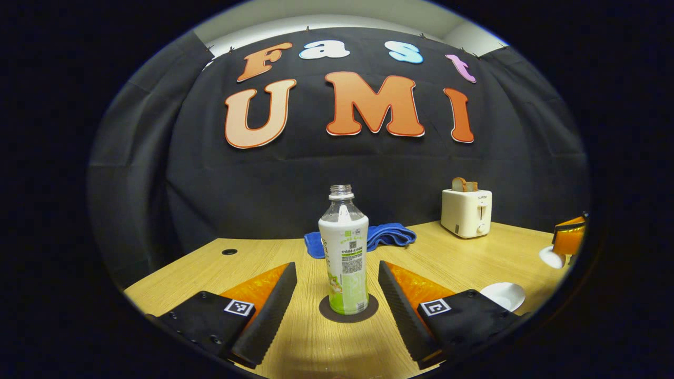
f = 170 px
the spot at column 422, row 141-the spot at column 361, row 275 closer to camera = the spot at column 361, row 275
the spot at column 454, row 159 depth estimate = 0.556 metres
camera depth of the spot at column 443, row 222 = 0.547 metres
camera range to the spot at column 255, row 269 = 0.332 metres
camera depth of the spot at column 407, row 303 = 0.075 metres
